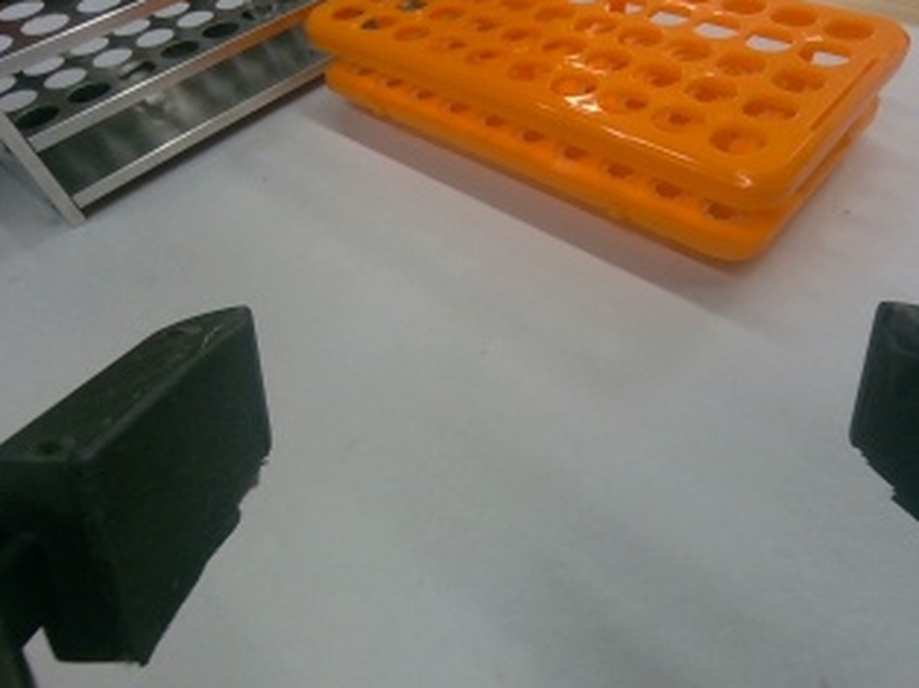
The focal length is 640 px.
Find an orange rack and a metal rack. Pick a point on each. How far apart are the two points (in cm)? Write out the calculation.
Orange rack: at (677, 103), depth: about 22.4 cm
Metal rack: at (95, 74), depth: about 29.0 cm
Offset in the image plane: about 25.3 cm
Depth offset = 29.0 - 22.4 = 6.6 cm
Distance = sqrt(offset in the image plane^2 + depth offset^2) = sqrt(25.3^2 + 6.6^2) = 26.1 cm
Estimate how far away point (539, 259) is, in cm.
25.2
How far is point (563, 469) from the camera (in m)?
0.191
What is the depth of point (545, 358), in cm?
21.9
